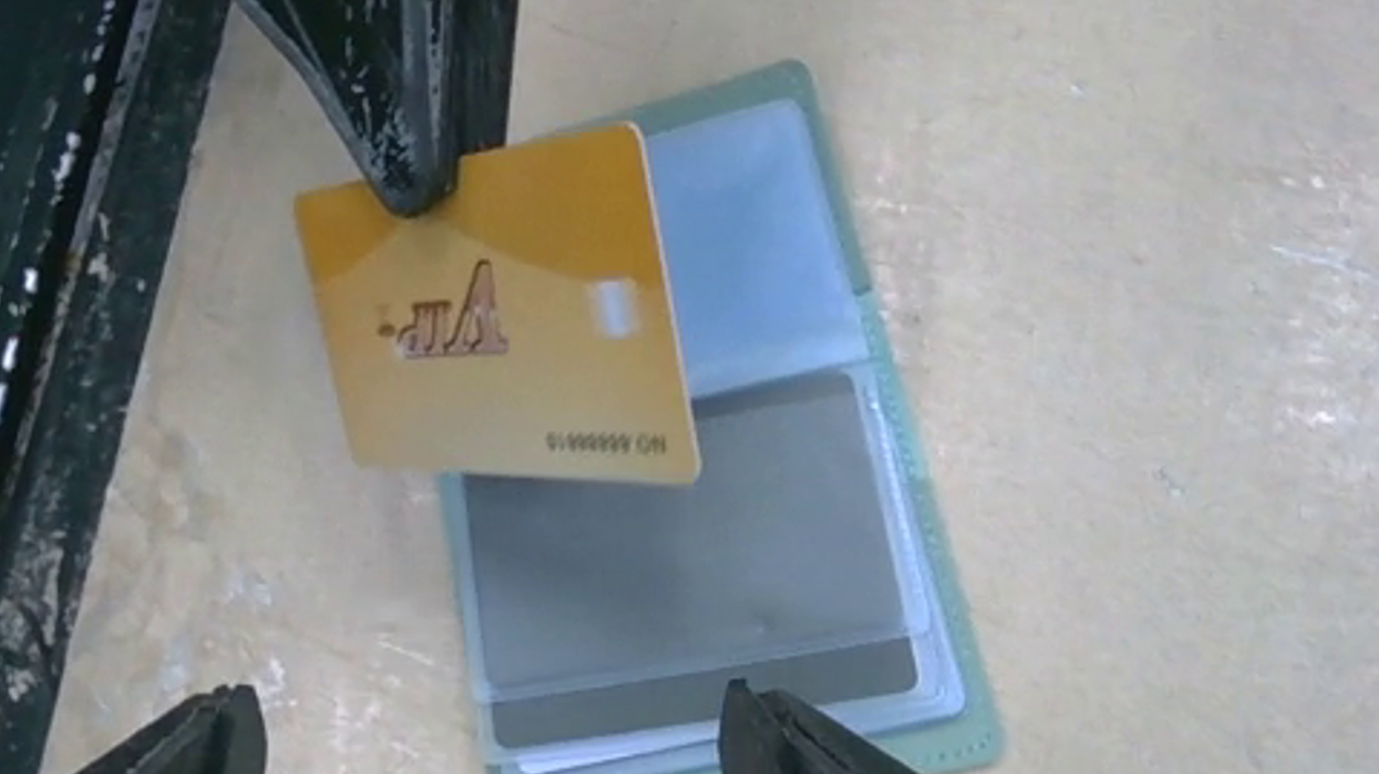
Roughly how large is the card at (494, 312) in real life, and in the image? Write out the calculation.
Actual span ≈ 5.3 cm
Endpoints: (466, 158), (525, 475)
Span in the image = √((525 − 466)² + (475 − 158)²) = 322 px
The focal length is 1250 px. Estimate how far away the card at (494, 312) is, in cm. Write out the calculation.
Distance = focal length × actual span ÷ span in the image = 1250 × 5.3 ÷ 322 = 20.6 cm
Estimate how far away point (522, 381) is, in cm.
20.5
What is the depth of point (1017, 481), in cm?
25.9
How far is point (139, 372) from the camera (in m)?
0.319
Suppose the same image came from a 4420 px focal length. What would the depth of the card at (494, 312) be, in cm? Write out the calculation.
Distance = focal length × actual span ÷ span in the image = 4420 × 5.3 ÷ 322 = 72.8 cm
